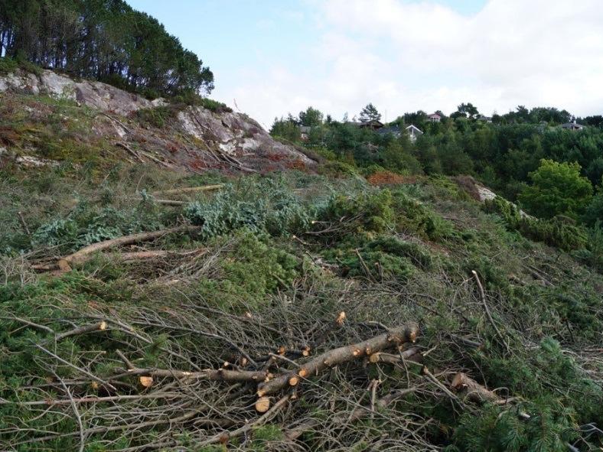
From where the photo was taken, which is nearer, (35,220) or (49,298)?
(49,298)

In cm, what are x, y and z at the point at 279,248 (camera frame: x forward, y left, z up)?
(671, 28, -29)

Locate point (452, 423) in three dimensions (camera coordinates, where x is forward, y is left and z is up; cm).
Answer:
(346, -99, -130)

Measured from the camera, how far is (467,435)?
10.1 feet

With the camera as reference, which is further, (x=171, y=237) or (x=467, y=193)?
(x=467, y=193)

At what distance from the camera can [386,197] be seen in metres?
8.69

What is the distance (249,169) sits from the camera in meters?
21.4

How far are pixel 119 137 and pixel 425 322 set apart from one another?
1714 cm

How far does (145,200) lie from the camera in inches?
282

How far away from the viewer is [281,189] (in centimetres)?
869

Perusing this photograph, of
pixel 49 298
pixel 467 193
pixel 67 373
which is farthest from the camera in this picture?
pixel 467 193

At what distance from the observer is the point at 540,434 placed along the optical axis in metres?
2.79

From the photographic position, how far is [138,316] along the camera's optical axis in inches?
149

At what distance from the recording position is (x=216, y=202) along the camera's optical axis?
713 cm

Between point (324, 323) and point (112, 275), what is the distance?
2.13m

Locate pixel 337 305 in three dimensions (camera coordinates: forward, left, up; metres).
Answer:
(4.43, -0.30, -0.67)

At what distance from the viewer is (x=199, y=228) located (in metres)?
6.65

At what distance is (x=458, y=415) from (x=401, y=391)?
40 centimetres

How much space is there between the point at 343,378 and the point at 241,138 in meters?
23.7

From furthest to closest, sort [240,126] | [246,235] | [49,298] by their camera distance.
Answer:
1. [240,126]
2. [246,235]
3. [49,298]

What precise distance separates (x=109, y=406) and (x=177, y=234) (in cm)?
379

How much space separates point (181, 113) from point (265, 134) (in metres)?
4.88

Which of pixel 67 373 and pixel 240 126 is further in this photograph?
pixel 240 126
